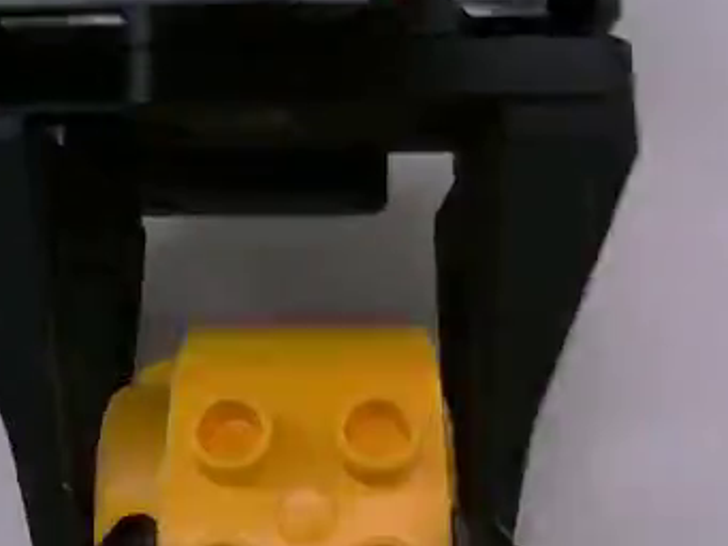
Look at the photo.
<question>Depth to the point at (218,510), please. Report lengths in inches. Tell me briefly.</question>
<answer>Approximately 3.6 inches.</answer>
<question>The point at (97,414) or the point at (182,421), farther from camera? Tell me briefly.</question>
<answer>That's the point at (97,414).</answer>
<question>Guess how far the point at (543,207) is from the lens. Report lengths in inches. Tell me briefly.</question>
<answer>It's roughly 4.5 inches from the lens.</answer>
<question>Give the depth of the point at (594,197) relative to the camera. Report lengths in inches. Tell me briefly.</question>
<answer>It's roughly 4.5 inches from the lens.</answer>
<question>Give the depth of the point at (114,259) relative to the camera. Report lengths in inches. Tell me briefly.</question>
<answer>That's 5.7 inches.</answer>
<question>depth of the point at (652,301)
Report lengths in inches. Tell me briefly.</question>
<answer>The camera is 7.4 inches from the point at (652,301).</answer>
